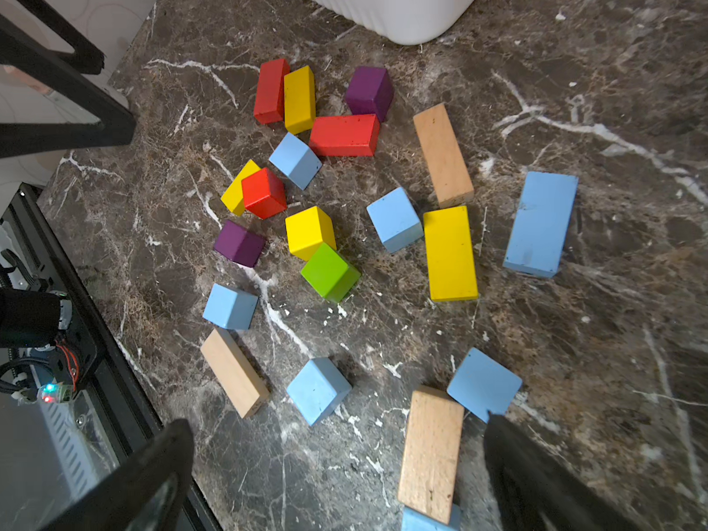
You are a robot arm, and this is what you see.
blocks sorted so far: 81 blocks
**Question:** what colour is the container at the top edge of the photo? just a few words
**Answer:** white

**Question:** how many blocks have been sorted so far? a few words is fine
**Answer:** 81 blocks

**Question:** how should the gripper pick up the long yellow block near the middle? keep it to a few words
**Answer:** grip it across its narrow sides

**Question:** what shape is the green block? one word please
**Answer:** cube

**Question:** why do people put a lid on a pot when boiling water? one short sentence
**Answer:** it traps the heat so the water boils faster.

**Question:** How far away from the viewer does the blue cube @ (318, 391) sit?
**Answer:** Looks like 8.1 inches.

